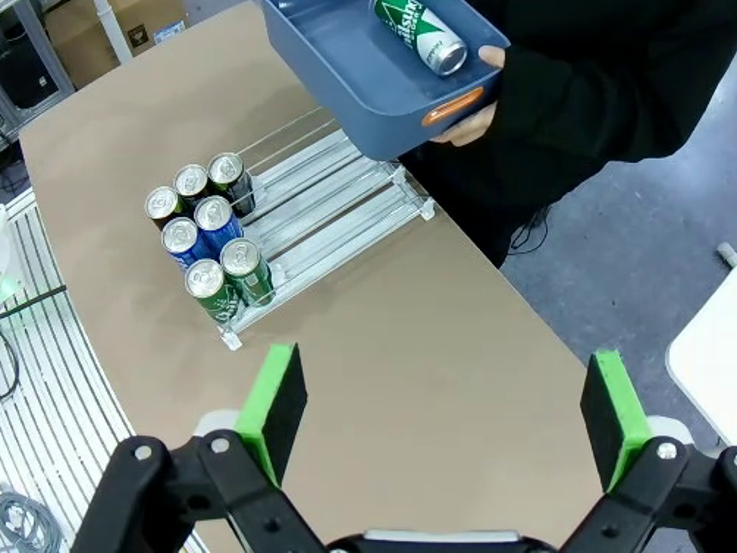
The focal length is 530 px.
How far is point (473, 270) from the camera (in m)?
0.809
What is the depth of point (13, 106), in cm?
159.6
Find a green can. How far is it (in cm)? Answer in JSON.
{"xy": [414, 24], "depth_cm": 61.1}
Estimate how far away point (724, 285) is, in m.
0.845
